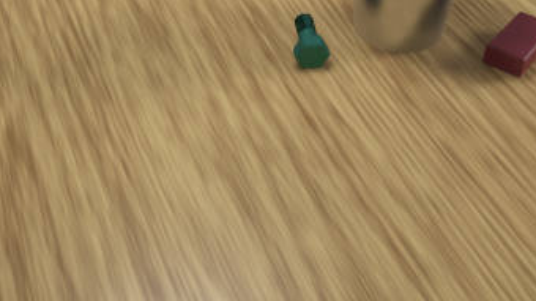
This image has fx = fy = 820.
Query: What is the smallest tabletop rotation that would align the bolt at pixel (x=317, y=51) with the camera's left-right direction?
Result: 84°.
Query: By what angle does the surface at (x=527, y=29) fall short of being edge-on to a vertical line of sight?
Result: 90°.
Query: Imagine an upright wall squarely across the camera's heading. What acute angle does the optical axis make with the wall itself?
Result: 46°.
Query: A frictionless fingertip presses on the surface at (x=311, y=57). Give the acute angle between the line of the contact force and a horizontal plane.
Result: 0°.
